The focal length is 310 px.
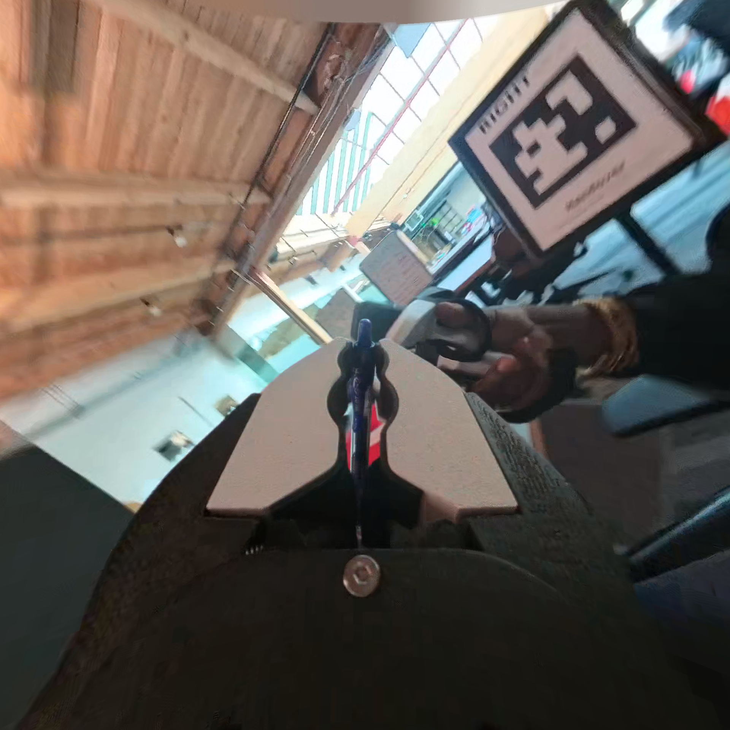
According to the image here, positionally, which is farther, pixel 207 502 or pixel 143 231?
pixel 143 231

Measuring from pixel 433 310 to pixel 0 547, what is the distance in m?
0.812

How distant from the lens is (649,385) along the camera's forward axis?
0.414m

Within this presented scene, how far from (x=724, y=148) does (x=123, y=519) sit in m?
3.978

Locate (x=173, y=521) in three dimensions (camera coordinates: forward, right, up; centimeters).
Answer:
(6.1, -3.8, -3.1)

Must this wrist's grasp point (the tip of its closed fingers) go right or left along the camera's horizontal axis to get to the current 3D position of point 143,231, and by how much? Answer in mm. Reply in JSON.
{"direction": "left", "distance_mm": 2468}

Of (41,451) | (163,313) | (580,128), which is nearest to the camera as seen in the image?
(580,128)

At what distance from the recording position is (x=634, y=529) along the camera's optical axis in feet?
2.304

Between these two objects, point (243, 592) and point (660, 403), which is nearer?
point (243, 592)

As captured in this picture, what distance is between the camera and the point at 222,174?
3.710m

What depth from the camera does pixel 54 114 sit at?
2071 mm

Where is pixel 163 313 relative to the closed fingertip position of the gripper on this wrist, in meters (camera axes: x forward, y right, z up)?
(4.838, -3.280, 0.828)

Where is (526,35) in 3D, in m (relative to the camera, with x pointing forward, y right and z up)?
(4.545, 2.395, 4.883)

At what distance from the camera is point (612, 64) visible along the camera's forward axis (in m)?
0.424

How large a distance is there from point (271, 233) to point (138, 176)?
6.439 feet

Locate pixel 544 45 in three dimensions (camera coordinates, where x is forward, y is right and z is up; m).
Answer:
(0.467, 0.274, 0.487)

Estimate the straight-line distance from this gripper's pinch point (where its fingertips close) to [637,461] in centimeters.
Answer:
80.3

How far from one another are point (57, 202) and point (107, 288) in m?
1.320

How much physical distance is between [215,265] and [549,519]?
5.135 m

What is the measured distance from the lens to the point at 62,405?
3988 mm

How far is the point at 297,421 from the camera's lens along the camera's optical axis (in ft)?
0.277

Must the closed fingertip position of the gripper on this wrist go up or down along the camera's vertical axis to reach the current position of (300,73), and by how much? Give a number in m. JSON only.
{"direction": "up", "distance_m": 3.216}

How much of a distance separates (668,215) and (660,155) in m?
2.532

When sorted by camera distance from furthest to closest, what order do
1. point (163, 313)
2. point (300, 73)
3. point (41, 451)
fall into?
1. point (163, 313)
2. point (300, 73)
3. point (41, 451)

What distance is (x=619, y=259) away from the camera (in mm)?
2203

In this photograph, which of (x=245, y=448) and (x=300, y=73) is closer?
(x=245, y=448)

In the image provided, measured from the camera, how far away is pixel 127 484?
4.078m
